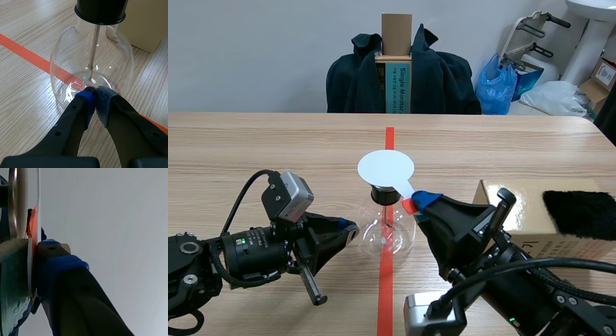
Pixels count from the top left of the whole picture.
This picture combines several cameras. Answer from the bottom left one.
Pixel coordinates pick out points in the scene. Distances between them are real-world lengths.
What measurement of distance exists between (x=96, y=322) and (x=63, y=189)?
99.1 centimetres

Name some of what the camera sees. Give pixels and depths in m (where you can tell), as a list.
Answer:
- white disc (37, 173)
- metal plate (17, 193): 0.138 m

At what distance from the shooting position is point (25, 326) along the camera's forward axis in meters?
1.517

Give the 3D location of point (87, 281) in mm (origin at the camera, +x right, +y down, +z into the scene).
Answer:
(1, 9, 97)

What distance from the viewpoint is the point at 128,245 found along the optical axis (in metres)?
1.214

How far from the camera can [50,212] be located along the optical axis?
109.5 cm

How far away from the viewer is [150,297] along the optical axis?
1.417 meters

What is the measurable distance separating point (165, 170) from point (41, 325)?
930 mm

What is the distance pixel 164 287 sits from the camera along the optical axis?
4.526ft

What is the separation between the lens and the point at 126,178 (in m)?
1.026

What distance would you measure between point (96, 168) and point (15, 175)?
35.37 inches

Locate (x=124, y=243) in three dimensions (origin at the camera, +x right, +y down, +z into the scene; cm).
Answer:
(15.3, -3.1, 120.7)

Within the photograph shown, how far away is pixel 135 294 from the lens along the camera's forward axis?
1401 mm

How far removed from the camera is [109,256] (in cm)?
124.7

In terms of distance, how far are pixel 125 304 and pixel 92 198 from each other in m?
0.585
